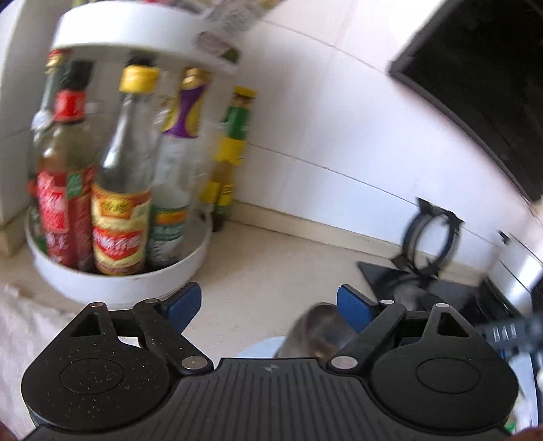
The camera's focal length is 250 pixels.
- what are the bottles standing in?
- The bottles are standing in a round white rack.
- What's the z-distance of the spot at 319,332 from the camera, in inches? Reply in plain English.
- By my estimate, the spot at 319,332 is 7.3in from the camera.
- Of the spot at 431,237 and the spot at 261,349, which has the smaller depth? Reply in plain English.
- Comparing the spot at 431,237 with the spot at 261,349, the nearer to the camera is the spot at 261,349.
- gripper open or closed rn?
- Open
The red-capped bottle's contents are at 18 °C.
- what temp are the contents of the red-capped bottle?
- 18 °C
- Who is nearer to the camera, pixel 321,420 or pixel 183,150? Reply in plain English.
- Between pixel 321,420 and pixel 183,150, the one that comes first in depth is pixel 321,420.
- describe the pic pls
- A black gripper with blue-edged fingers reaches over a kitchen counter toward a dark metallic cup-like object, with a white rack of bottles on the left and black stove-like hardware on the right.
